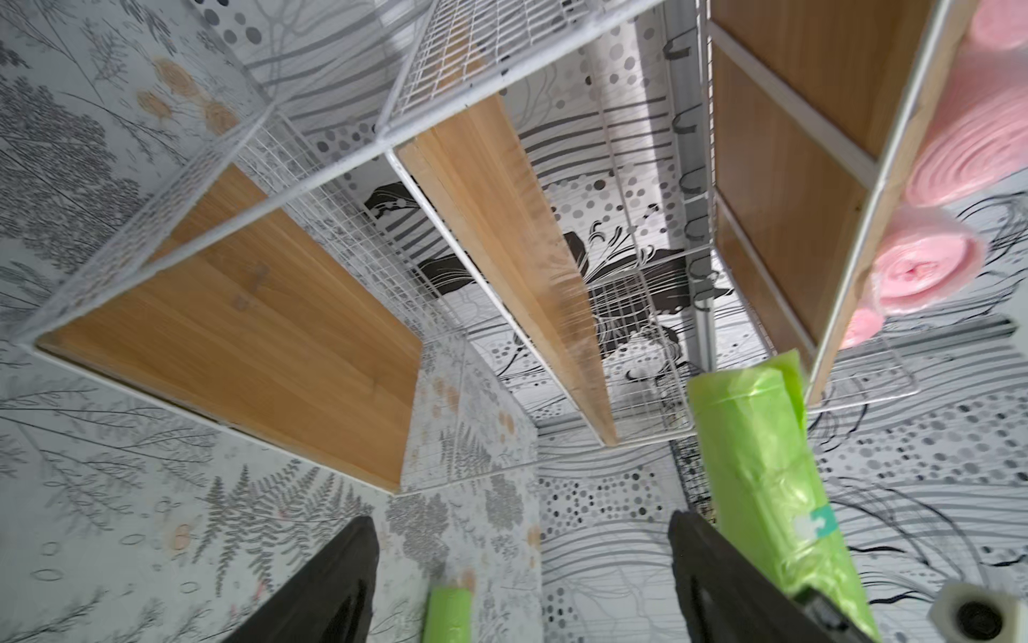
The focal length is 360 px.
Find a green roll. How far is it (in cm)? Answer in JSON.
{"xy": [447, 621], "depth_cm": 39.1}
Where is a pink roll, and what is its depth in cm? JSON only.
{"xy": [929, 260], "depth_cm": 17.7}
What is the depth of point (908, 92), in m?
0.121
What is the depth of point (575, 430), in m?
0.920
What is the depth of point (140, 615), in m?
0.204
